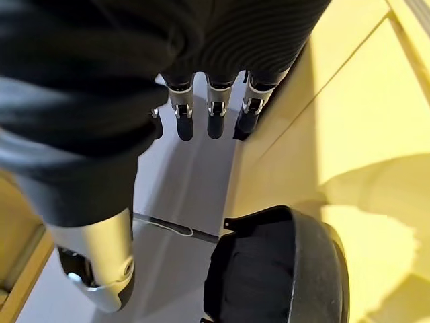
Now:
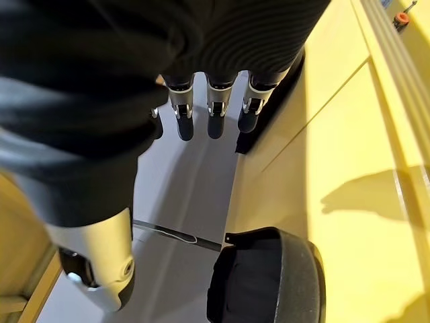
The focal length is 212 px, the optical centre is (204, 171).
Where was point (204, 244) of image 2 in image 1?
[200, 236]
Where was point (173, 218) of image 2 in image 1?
[168, 209]
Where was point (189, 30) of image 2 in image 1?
on the gripper
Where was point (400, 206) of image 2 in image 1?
out of view
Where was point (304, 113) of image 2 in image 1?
[310, 87]
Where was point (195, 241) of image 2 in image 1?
[191, 233]
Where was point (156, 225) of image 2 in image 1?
[151, 216]
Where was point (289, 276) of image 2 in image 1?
[305, 260]
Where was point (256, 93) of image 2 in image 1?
on the gripper
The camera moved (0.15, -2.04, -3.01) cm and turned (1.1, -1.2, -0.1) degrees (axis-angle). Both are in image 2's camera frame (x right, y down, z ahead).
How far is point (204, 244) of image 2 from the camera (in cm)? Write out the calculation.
Match in image 1: (200, 236)
Lens distortion: small
Without the rotation = (200, 236) rotated by (-1.1, 1.2, 0.1) degrees = (204, 240)
Parallax in y = 240 − 244 = -4 px, too small to triangulate
Depth ≈ 68.2 cm
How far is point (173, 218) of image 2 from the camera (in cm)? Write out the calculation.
Match in image 1: (168, 209)
Lens distortion: small
Without the rotation = (168, 209) rotated by (-1.1, 1.2, 0.1) degrees = (172, 213)
Parallax in y = 213 − 218 = -5 px, too small to triangulate
Depth ≈ 71.8 cm
